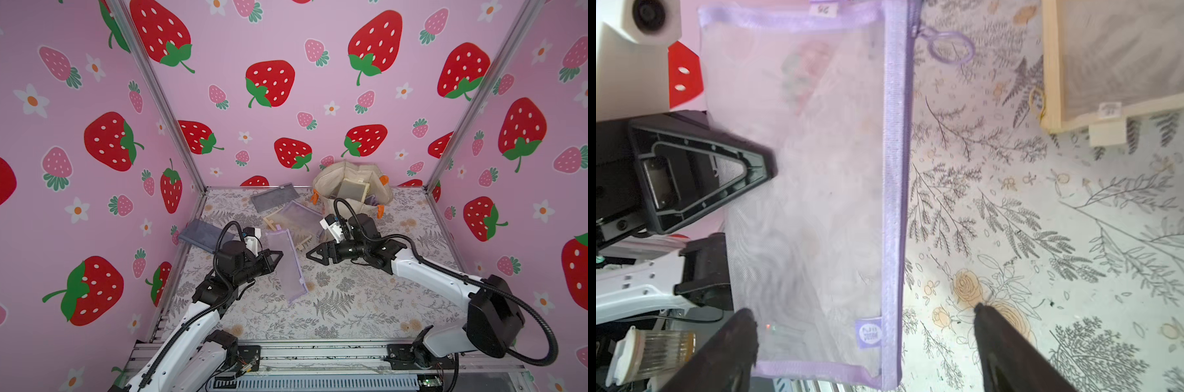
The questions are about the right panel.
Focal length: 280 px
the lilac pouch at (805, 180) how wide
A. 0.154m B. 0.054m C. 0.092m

C

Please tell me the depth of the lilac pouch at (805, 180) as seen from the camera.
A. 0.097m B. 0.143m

B

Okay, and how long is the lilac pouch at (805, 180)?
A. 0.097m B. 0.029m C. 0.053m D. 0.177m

D

